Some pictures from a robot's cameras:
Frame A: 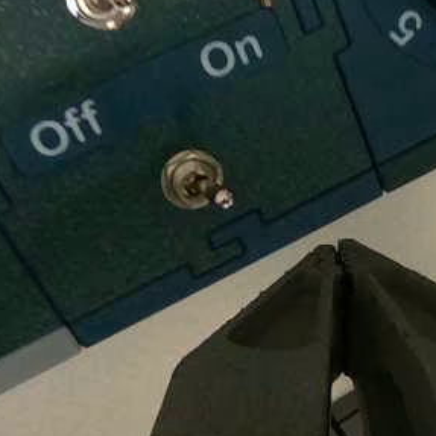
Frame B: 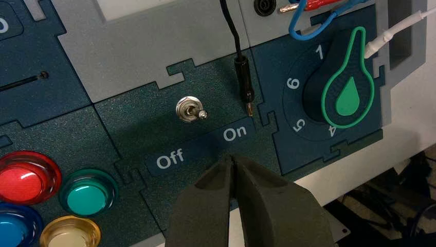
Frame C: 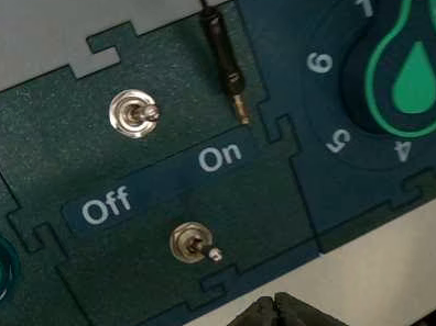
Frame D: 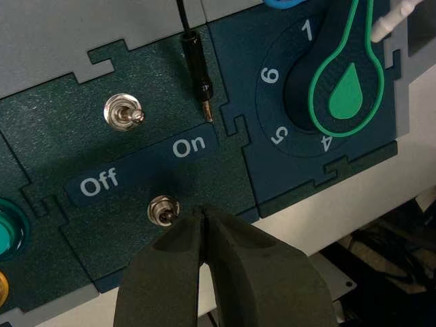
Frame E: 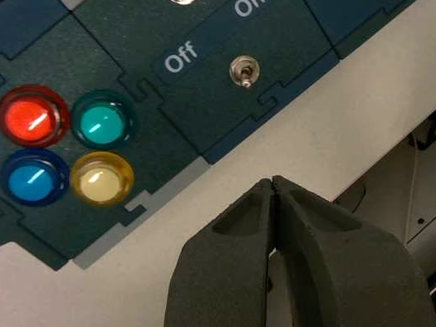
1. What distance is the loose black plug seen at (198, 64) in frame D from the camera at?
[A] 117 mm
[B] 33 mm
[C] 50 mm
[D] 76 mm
A
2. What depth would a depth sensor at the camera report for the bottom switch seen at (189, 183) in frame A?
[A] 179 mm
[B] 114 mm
A
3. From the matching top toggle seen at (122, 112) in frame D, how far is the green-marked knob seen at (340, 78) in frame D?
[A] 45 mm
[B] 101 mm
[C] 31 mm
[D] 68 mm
B
